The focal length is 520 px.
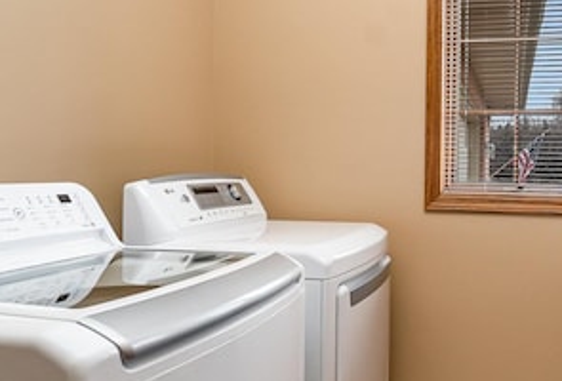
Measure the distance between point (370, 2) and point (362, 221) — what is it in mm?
954

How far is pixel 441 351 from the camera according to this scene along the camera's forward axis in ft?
6.93

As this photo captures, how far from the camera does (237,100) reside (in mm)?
2498

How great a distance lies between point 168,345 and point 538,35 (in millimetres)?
1874

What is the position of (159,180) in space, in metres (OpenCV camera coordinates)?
(-0.37, -0.04, 1.87)

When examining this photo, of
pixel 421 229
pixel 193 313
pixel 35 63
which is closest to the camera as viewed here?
pixel 193 313

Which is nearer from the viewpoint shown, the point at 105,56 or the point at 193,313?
the point at 193,313

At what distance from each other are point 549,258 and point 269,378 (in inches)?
52.4

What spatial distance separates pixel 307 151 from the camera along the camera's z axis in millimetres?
2352

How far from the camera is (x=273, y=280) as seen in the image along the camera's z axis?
1155mm

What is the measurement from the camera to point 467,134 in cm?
211

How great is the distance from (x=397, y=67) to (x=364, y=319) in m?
1.09

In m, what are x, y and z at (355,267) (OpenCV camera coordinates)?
(0.23, 0.23, 1.56)

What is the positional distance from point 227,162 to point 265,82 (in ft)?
1.35

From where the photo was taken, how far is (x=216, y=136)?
8.40 feet

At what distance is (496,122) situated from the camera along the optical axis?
206cm

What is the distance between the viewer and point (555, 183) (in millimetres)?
1948

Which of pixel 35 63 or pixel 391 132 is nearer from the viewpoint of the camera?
pixel 35 63

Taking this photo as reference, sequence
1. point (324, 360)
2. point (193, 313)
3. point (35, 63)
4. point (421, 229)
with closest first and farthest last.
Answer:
1. point (193, 313)
2. point (324, 360)
3. point (35, 63)
4. point (421, 229)

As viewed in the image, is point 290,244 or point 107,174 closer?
point 290,244

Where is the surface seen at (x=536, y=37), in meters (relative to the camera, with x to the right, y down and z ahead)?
(1.06, -0.64, 1.96)

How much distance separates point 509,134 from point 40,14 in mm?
1687

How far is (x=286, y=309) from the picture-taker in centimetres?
121
